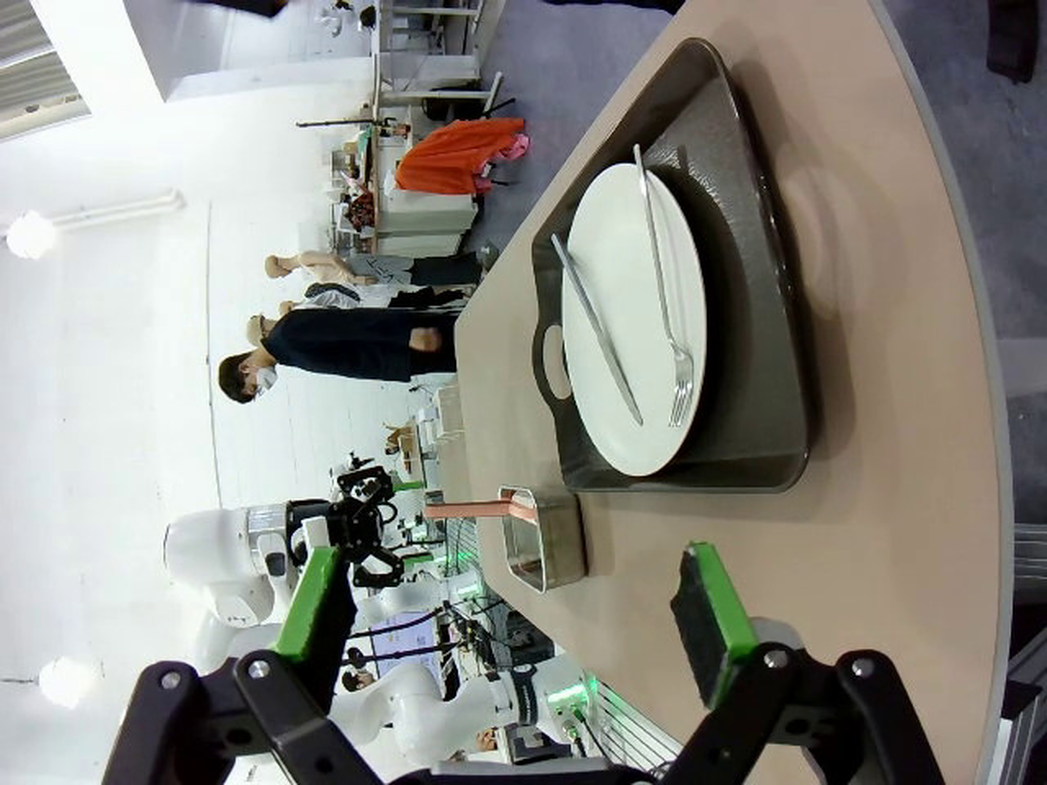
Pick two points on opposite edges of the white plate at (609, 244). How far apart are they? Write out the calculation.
True span ≈ 25.5 cm
Edges: (628, 164), (640, 474)
Span in pixels = sqrt((640 - 628)^2 + (474 - 164)^2) = 310 px
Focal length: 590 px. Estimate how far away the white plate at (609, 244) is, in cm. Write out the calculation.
Distance from the camera = focal length * true span / span in pixels = 590 * 25.5 / 310 = 48.5 cm
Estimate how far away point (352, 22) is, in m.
3.678
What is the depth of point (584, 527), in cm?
67.3
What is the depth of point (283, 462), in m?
4.301
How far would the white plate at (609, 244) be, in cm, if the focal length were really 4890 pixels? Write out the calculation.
Distance from the camera = focal length * true span / span in pixels = 4890 * 25.5 / 310 = 402.2 cm
